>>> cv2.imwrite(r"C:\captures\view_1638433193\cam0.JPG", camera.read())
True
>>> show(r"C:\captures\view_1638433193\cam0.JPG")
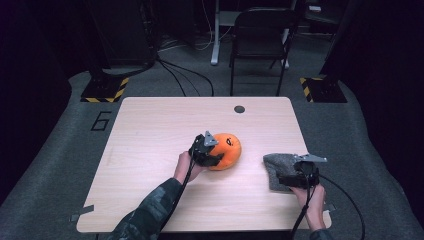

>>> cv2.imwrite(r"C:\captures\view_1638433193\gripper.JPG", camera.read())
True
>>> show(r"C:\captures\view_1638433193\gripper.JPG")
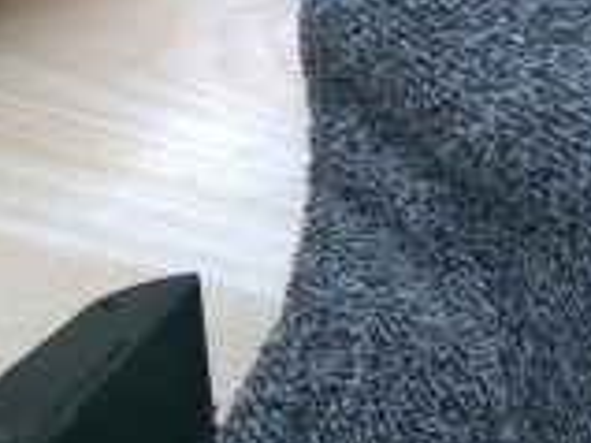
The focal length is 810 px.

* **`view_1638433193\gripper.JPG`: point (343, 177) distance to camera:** 16.0 centimetres
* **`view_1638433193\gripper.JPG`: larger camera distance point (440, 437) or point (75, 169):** Point (75, 169)
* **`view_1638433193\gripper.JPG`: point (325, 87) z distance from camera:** 16.9 centimetres
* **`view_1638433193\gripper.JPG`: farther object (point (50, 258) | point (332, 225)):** Point (50, 258)
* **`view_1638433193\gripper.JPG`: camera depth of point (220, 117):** 20.1 centimetres
